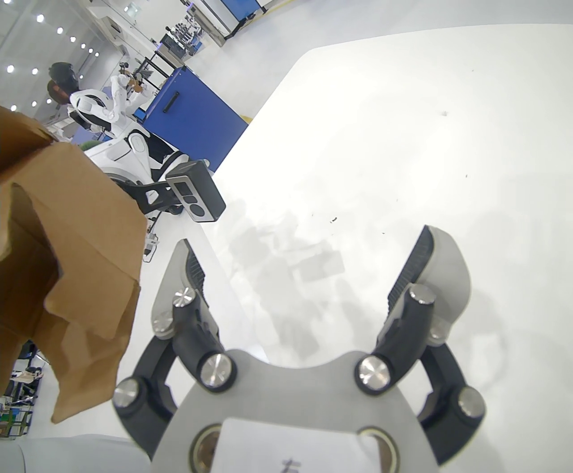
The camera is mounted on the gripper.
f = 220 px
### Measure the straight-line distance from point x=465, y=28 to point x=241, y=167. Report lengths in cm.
Approx. 50.8 centimetres.

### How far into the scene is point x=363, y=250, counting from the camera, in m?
Approx. 0.277 metres.

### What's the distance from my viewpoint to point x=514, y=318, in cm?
Approx. 17.4 centimetres.

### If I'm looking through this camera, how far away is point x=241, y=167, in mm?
Approx. 561 millimetres.

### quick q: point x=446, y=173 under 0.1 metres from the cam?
No.

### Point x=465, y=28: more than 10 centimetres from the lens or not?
Yes.

